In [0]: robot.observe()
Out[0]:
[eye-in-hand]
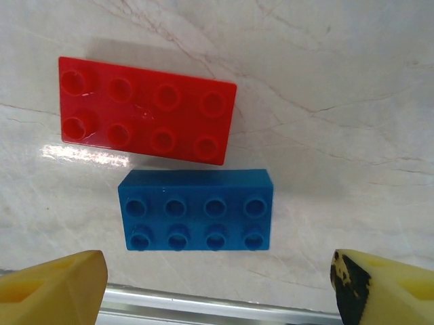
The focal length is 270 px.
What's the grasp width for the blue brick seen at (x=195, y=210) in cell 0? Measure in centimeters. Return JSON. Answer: {"answer_cm": 3.6}
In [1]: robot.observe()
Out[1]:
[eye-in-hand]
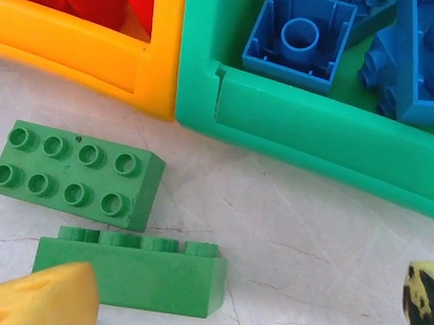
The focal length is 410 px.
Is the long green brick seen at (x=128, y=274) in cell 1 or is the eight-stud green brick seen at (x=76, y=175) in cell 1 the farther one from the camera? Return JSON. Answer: {"answer": "eight-stud green brick"}
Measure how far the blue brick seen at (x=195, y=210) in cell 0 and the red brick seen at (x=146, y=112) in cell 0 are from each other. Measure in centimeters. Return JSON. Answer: {"answer_cm": 4.4}
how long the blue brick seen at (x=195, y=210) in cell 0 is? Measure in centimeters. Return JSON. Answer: {"answer_cm": 6.2}
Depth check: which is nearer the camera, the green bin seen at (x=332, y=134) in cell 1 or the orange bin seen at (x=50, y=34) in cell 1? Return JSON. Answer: {"answer": "green bin"}
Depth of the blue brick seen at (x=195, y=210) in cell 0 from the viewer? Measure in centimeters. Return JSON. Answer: {"answer_cm": 11.1}
